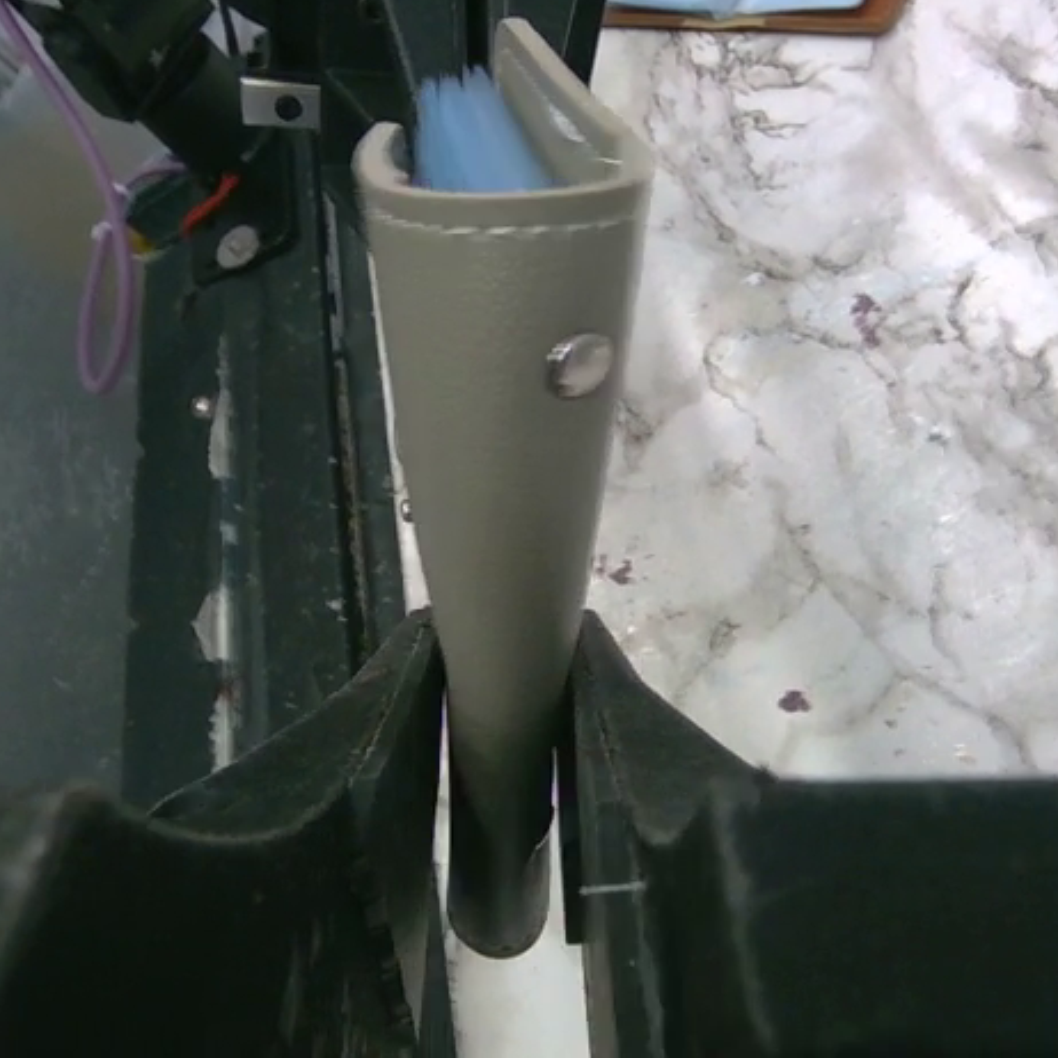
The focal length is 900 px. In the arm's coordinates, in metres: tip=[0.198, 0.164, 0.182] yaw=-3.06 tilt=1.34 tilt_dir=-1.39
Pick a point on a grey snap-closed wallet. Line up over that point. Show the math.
Grey snap-closed wallet: at (507, 291)
Spot straight below the gripper: (747, 783)
Gap right in the image ≈ 0.037 m (as if seen from straight overhead; perspective puts the point's pixel left of the landing spot)
Gap up in the image ≈ 0.001 m
Image right, in the arm's axes = (cos(yaw), sin(yaw)) = (cos(-3.06), sin(-3.06)) = (-0.997, -0.082)
Image up, in the arm's axes = (-sin(yaw), cos(yaw)) = (0.082, -0.997)
Move = gap right × image right + gap up × image up = 0.037 × (-0.997, -0.082) + 0.001 × (0.082, -0.997) = (-0.037, -0.004) m
Target = tip + move = (0.198, 0.164) + (-0.037, -0.004) = (0.161, 0.160) m
Distance to move = √((-0.037)² + (-0.004)²) = 0.037 m
Already lined up (within 0.02 m)? 0.037 ≥ 0.02, so no
